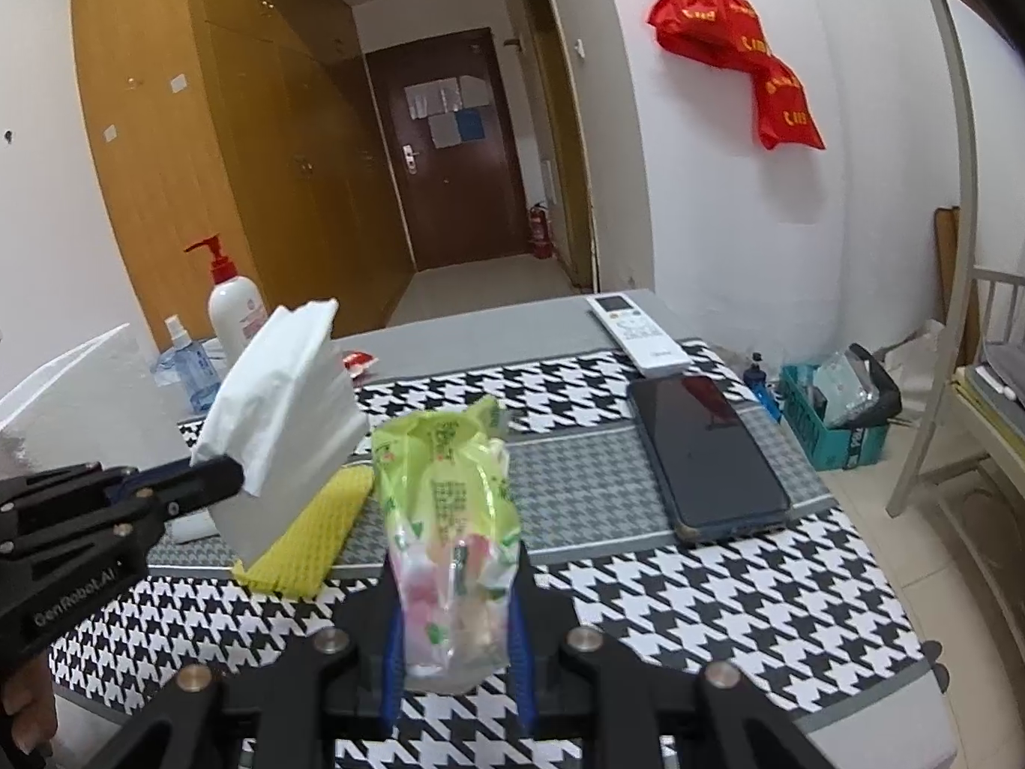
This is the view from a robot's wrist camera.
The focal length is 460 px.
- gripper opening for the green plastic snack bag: 3.2cm.
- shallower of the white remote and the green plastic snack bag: The green plastic snack bag.
